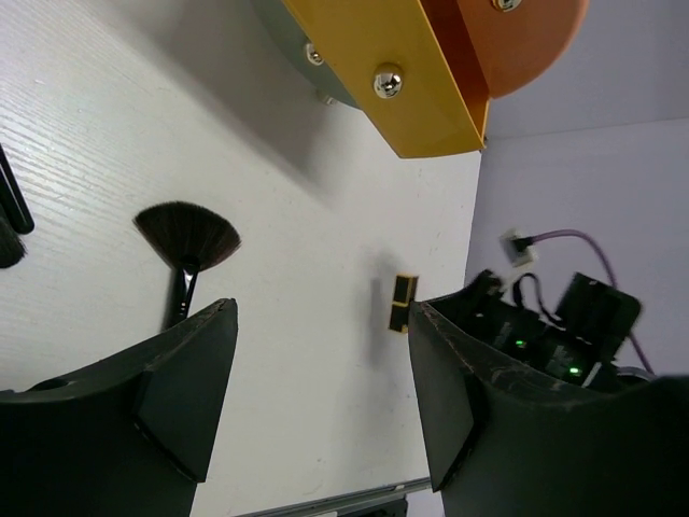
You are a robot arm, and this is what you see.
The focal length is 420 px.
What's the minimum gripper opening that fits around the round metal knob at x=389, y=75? About 1.9 cm
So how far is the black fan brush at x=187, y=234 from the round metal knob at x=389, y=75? About 18.2 cm
